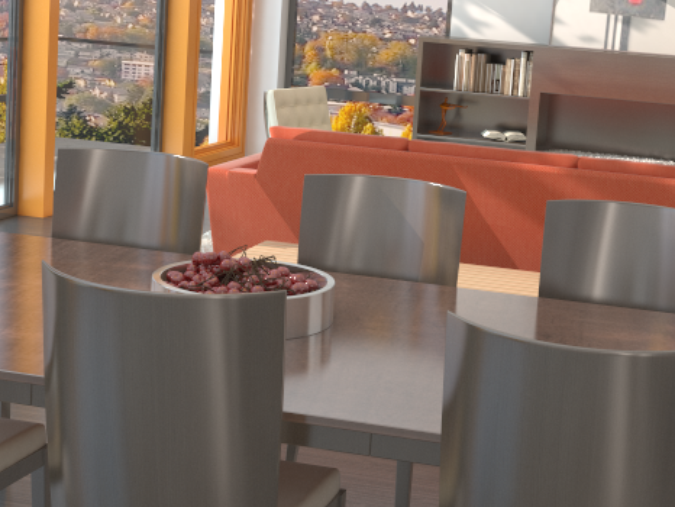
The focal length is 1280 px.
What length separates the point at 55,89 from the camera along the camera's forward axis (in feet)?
25.7

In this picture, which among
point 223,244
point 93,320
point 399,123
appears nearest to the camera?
point 93,320

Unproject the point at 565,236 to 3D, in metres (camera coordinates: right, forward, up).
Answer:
(0.63, 3.53, 0.05)

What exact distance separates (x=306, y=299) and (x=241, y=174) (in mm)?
3021

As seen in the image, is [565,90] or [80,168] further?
[565,90]

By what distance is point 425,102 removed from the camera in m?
10.0

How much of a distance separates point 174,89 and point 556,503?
781 cm

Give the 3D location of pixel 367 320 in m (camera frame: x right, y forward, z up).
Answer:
(0.07, 3.13, -0.16)

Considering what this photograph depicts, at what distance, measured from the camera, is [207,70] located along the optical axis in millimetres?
10193

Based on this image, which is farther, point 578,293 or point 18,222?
point 18,222

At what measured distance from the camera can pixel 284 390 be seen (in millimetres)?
2576

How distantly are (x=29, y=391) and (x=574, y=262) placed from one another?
1572 millimetres

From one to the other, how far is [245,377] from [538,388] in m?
0.54

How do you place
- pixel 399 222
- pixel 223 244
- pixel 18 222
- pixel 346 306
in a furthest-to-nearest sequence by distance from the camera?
pixel 18 222
pixel 223 244
pixel 399 222
pixel 346 306

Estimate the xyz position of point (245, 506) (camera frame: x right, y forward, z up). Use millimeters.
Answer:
(-163, 2396, -457)

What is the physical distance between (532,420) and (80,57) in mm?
6827

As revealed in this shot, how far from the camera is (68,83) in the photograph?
27.4ft

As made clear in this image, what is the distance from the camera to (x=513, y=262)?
5.66 meters

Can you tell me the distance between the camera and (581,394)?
6.72 feet

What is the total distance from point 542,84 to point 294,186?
418cm

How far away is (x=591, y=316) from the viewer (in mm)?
3285

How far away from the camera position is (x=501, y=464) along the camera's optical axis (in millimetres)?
2155

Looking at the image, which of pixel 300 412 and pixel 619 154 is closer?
pixel 300 412
